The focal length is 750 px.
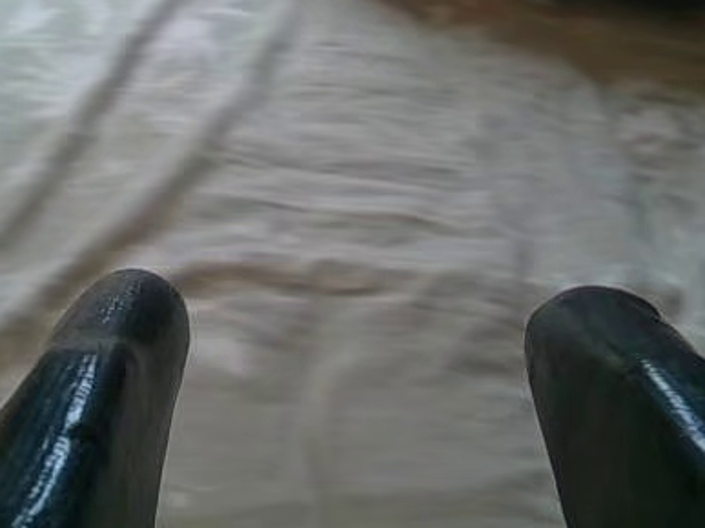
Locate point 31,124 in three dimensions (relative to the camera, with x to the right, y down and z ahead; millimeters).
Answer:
(-210, -91, 469)

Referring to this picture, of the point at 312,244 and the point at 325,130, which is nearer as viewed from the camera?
the point at 312,244

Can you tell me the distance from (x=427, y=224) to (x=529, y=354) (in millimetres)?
399

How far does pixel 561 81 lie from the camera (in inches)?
26.44

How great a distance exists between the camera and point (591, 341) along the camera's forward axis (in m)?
0.087

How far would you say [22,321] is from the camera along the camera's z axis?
37.5cm

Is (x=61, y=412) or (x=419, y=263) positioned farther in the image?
(x=419, y=263)

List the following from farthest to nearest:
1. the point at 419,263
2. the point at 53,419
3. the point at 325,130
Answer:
1. the point at 325,130
2. the point at 419,263
3. the point at 53,419

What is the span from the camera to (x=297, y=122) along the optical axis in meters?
0.541

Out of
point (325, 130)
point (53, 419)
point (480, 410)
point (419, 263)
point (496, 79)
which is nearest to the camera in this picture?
point (53, 419)

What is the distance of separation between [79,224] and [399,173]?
0.226m

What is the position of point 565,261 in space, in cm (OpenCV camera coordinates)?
(14.5, -0.2, 51.3)

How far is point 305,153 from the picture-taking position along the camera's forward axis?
0.521m

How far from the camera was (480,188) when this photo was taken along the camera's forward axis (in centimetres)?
54.4

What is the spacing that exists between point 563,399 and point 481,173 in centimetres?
47.5

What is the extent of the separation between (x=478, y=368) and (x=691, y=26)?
54.4 cm

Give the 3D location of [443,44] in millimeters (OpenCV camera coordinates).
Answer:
(80, -195, 663)

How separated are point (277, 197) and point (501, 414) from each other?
197 millimetres

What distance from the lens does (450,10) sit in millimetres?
707

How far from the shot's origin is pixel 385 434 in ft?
1.285

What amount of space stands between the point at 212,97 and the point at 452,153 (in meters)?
0.184

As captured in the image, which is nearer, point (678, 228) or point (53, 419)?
point (53, 419)

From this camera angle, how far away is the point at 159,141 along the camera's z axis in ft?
1.608
